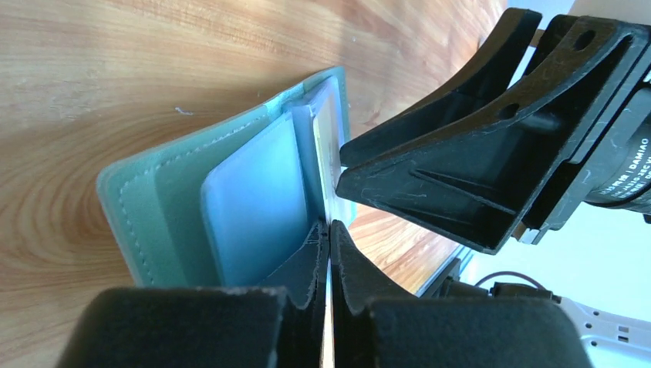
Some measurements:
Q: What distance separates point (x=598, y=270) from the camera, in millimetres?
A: That's 623 mm.
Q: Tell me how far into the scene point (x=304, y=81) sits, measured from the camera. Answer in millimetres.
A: It's about 168 mm away.
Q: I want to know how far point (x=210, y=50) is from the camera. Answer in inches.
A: 5 in from the camera.
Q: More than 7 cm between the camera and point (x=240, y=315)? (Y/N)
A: N
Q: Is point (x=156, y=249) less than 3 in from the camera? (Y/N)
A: N
